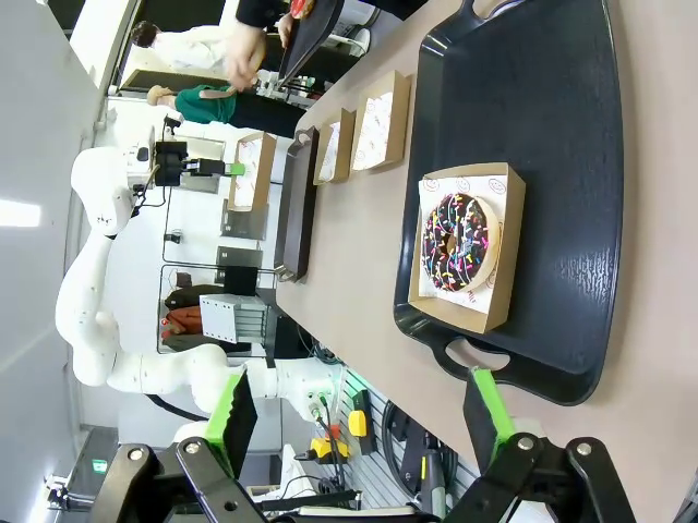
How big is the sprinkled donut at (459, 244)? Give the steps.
True span ≈ 9.1 cm
Edges: (460, 193), (460, 290)
Span in the image = 290 − 193 = 97 px
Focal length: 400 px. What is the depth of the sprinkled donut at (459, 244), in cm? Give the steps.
Distance from the camera = focal length × true span / span in the image = 400 × 9.1 / 97 = 37.5 cm
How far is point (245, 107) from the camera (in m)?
2.664
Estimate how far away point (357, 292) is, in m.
0.659
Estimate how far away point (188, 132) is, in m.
3.846
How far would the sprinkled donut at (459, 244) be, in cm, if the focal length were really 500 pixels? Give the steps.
Distance from the camera = focal length × true span / span in the image = 500 × 9.1 / 97 = 46.9 cm
